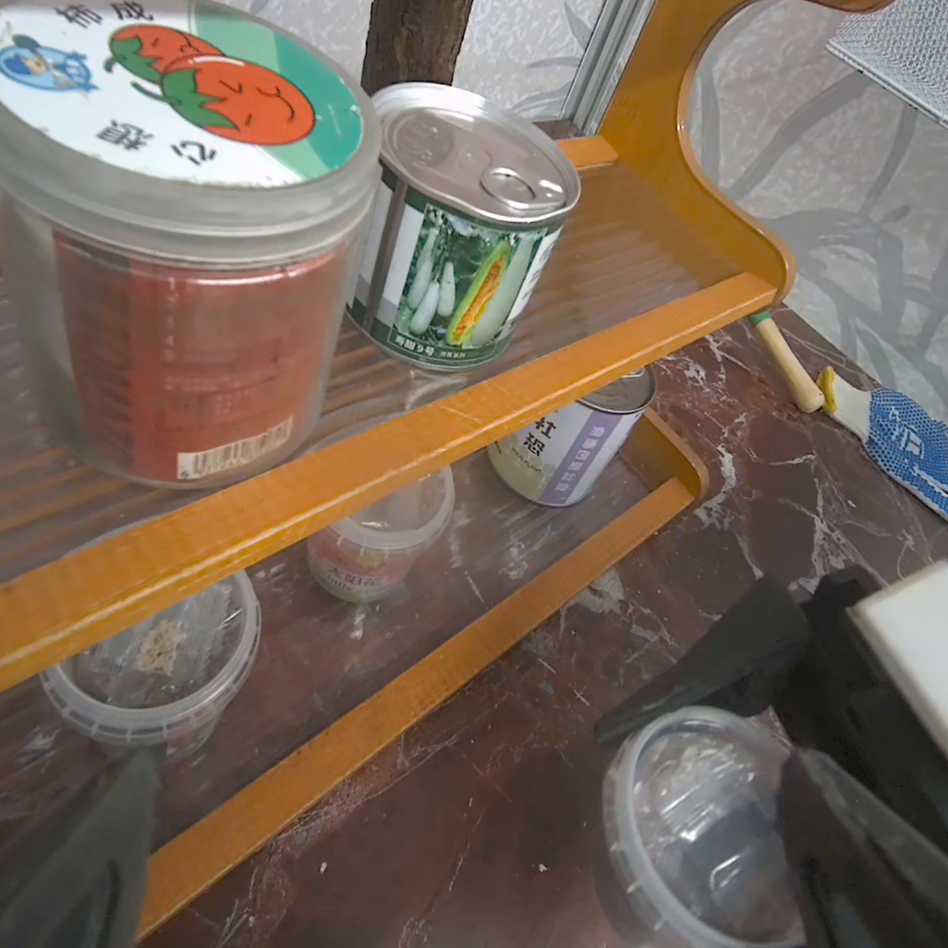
What is the depth gap between the gripper fingertips and the tomato-lid jar at pixel 164,236, along the approach direction only?
A. 5.9 centimetres
B. 3.2 centimetres
Answer:
A
If I wanted my jaws lined up with the tomato-lid jar at pixel 164,236, how far would I slide sideways?
A. left: 5.5 centimetres
B. right: 5.5 centimetres
Answer:
A
